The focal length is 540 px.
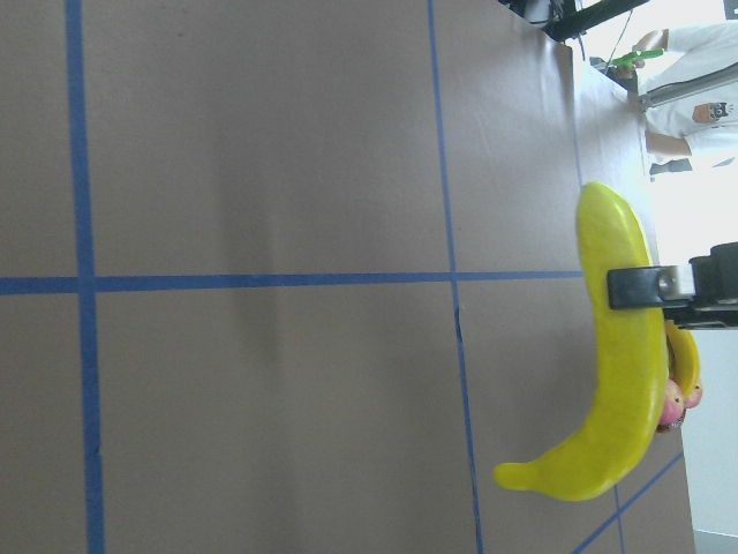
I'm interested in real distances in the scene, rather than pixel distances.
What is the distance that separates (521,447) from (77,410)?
534mm

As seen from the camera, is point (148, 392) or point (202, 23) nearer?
point (148, 392)

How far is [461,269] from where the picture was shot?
2.072 ft

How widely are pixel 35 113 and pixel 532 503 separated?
2.202ft

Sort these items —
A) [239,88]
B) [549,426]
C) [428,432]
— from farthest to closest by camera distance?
[549,426] → [428,432] → [239,88]

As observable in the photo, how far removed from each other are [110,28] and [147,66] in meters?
0.031

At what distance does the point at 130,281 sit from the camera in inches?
13.85

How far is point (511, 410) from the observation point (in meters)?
0.674

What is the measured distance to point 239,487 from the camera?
0.391 meters

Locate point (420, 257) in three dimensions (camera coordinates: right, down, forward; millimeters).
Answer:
(55, -23, 576)

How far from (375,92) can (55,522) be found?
0.454 meters

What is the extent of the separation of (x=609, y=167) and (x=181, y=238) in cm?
89.9

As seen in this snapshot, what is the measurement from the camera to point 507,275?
2.324ft

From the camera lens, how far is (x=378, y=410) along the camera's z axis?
0.504m

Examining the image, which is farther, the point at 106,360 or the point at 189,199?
the point at 189,199

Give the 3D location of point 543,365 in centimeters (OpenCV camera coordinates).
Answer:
(24.5, 12.1, 75.2)

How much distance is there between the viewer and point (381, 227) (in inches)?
21.14

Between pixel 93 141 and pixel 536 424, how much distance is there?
2.021 feet

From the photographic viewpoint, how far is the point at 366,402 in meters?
0.493

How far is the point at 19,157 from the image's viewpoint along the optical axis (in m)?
0.313

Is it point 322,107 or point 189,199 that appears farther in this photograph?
point 322,107

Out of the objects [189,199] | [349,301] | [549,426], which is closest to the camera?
[189,199]

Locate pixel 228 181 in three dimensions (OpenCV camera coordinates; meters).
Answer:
(-0.108, -0.075, 0.414)
